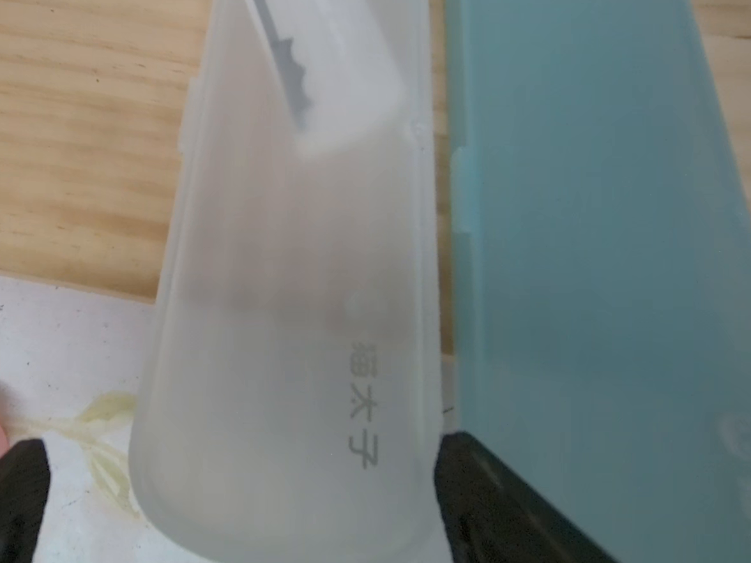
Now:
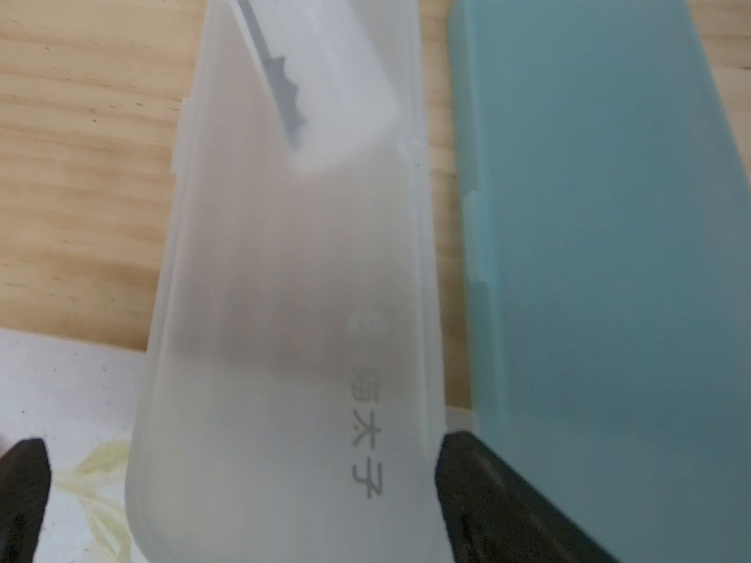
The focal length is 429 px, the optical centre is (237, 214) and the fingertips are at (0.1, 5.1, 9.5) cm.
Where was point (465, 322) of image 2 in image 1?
[450, 273]
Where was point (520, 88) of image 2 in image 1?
[511, 52]
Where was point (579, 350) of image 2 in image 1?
[556, 301]
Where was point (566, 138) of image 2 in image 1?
[554, 99]
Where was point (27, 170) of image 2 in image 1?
[32, 126]
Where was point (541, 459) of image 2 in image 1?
[516, 405]
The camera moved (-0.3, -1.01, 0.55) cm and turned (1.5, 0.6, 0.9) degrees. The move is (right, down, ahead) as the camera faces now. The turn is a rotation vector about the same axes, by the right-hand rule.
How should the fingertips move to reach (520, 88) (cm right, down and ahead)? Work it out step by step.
In image 1: (511, 52)
Lens distortion: small
With the camera's turn undone = (511, 52) rotated by (-1.5, -0.6, -0.9) degrees = (500, 62)
Parallax in y = 62 - 88 = -26 px
Pixels from centre = 62 - 214 = -152 px
Depth = (focal length × move down - pixels from centre × move ahead) / parallax = (429 × (-1.01) - (-152) × 0.55) / (-26) = (-433.29 - (-83.6)) / (-26) = -349.69 / (-26) = 13.4 cm
Right of the camera ≈ 8.8 cm
Down from the camera ≈ -3.7 cm
Offset = (right, down, depth) - fingertips = (8.8, -3.7, 13.4) - (0.1, 5.1, 9.5) = (8.7, -8.8, 3.9) cm
Between the fingers? no
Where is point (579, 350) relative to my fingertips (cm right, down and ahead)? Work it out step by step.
In image 1: (556, 301)
Lens distortion: small
With the camera's turn undone = (556, 301) rotated by (-1.5, -0.6, -0.9) degrees = (552, 307)
Parallax in y = 307 - 350 = -43 px
Pixels from centre = 307 - 214 = 93 px
Depth = (focal length × move down - pixels from centre × move ahead) / parallax = (429 × (-1.01) - 93 × 0.55) / (-43) = (-433.29 - 51.15) / (-43) = -484.44 / (-43) = 11.3 cm
Right of the camera ≈ 9.0 cm
Down from the camera ≈ 3.4 cm
Offset = (right, down, depth) - fingertips = (9.0, 3.4, 11.3) - (0.1, 5.1, 9.5) = (8.9, -1.7, 1.8) cm
Between the fingers? no
